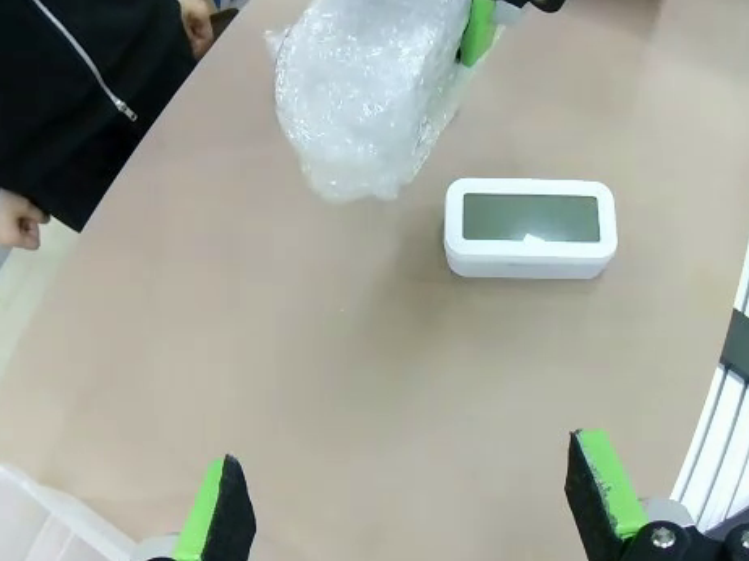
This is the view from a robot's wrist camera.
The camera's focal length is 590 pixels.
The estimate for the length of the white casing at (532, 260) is 14 cm.
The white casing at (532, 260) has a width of 8 cm.
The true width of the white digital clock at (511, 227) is 8 cm.
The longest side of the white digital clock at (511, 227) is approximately 14 cm.
